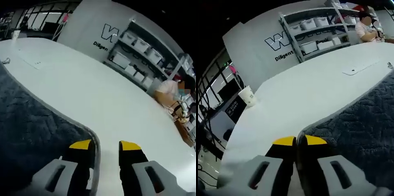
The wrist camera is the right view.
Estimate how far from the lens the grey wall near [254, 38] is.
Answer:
about 178.4 cm
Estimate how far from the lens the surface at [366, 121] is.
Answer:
about 9.0 cm
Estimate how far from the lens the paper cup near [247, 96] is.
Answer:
about 34.6 cm
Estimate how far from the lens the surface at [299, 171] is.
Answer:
about 7.3 cm
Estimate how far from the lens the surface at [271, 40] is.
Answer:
about 192.7 cm
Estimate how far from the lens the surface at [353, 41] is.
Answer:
about 105.1 cm
